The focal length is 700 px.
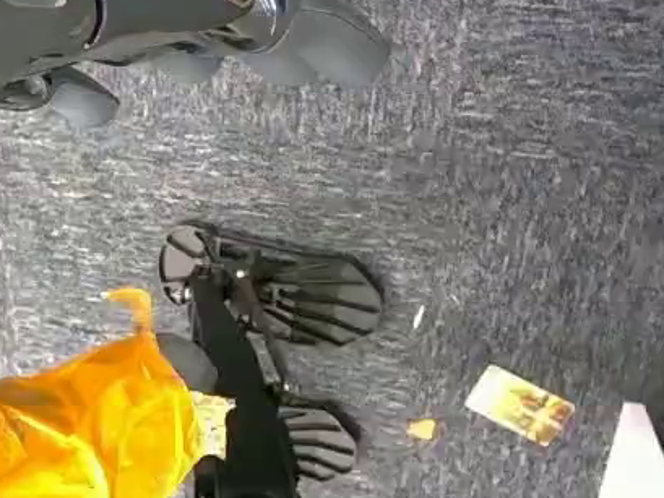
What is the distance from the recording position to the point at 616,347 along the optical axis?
26.12 inches

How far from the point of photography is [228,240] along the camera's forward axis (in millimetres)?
704

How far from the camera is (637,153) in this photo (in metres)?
0.609

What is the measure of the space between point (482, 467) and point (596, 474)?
10.2 centimetres

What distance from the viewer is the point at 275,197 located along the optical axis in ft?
2.256

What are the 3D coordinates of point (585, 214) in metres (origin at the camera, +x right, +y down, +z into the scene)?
(0.209, -0.029, 0.633)

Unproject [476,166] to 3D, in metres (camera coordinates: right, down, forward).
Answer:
(0.122, -0.072, 0.639)

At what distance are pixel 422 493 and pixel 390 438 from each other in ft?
0.233

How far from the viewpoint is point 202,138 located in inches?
26.97

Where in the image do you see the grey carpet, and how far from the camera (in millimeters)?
(567, 104), 608 millimeters

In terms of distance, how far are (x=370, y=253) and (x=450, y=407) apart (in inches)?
6.94

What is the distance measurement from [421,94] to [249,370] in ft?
0.942

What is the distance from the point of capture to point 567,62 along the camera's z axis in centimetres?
59.8

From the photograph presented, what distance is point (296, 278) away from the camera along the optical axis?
694 millimetres

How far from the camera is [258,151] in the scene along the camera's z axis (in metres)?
0.677
